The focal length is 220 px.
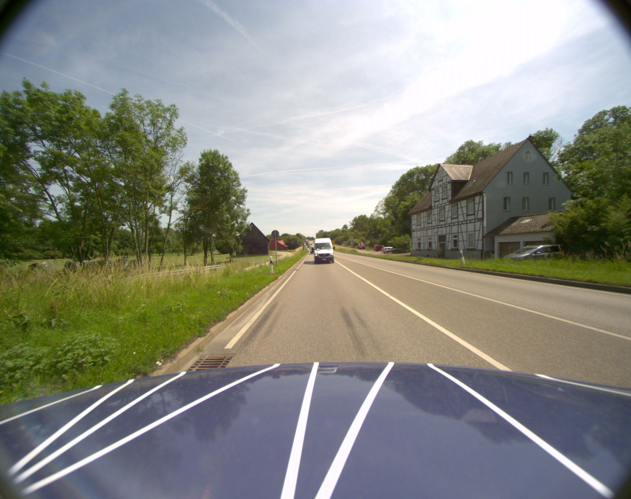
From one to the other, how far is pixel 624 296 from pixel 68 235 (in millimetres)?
27239

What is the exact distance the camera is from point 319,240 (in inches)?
955

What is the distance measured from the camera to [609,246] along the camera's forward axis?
15.2 meters

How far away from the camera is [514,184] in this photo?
86.1 feet

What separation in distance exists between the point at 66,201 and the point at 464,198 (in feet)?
128

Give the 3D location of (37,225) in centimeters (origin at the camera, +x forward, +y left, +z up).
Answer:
(1392, 1753, 163)

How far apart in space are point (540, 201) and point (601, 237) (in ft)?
43.9

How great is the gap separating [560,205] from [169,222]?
42.9 metres

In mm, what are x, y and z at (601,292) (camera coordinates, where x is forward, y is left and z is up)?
(6605, -8495, -1219)

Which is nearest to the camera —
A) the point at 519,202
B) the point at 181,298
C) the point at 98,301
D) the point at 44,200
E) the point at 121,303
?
the point at 98,301

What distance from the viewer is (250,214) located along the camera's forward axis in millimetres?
28205

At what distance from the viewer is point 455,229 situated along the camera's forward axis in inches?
1222

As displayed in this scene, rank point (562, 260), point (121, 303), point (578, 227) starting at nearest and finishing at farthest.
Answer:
point (121, 303) → point (562, 260) → point (578, 227)

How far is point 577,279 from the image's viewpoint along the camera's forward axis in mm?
7538

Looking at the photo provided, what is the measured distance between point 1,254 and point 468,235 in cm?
4854

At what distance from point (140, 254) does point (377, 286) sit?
55.0 feet

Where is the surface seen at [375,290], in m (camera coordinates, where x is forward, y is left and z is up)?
(8.40, -2.21, -1.44)

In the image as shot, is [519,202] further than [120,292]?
Yes

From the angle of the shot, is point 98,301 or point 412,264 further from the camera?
point 412,264

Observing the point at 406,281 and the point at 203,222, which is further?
the point at 203,222

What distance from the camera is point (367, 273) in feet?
44.1

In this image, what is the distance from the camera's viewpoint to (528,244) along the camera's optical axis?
21.8 meters

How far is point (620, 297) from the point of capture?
6.14 meters
